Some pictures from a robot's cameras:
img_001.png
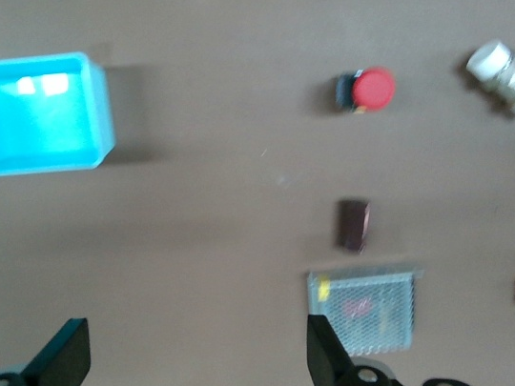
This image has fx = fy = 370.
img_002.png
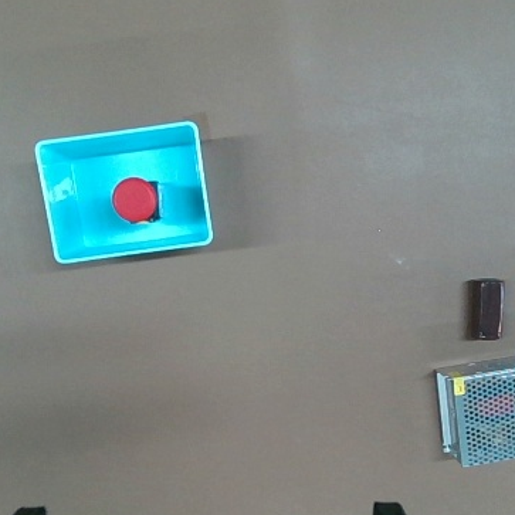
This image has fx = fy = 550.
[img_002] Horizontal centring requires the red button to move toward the right.
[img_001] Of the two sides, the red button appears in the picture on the right.
